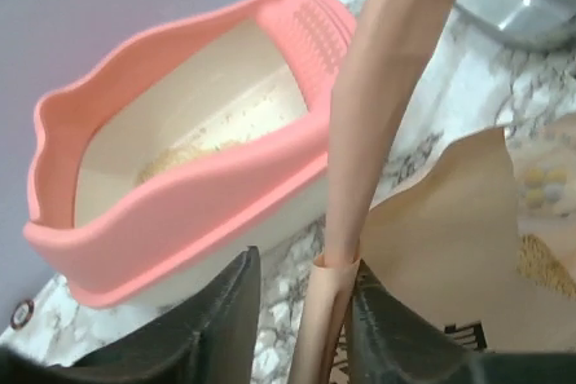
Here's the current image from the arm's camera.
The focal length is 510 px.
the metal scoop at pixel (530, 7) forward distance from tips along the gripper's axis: 37.5 centimeters.
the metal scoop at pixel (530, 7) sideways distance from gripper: Right by 20.7 centimeters.
